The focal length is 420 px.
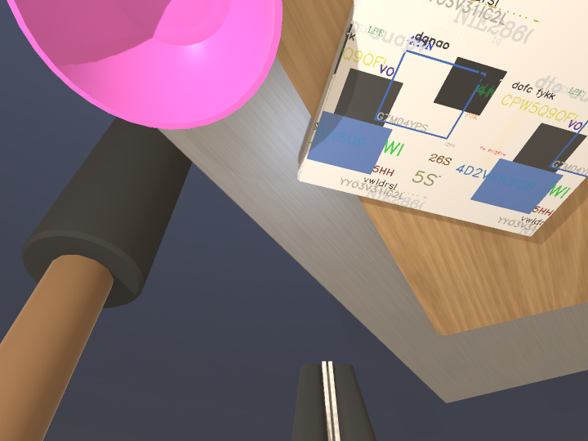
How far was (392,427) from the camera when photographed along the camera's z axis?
2489 millimetres

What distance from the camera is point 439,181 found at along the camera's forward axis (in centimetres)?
25.2

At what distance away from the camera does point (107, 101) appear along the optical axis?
19.6 cm

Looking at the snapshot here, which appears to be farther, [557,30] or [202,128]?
[202,128]

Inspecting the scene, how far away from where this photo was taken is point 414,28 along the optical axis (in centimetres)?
19.4

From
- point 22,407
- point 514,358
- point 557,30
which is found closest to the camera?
point 557,30

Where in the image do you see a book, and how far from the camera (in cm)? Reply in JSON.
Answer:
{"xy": [457, 109], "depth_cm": 22.0}

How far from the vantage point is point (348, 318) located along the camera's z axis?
1753 mm

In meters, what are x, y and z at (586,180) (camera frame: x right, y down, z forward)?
(0.185, -0.026, 0.263)

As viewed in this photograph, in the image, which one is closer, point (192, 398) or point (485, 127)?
point (485, 127)

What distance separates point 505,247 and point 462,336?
0.402 ft

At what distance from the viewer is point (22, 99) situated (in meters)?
1.13

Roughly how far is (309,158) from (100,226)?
16.3 centimetres

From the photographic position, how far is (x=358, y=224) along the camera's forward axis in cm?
30.0

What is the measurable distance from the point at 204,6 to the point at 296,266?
1375mm

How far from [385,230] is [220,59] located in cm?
16.4

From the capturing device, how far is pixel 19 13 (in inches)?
6.61

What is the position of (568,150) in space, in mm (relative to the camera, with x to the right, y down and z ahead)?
(154, -39, 234)
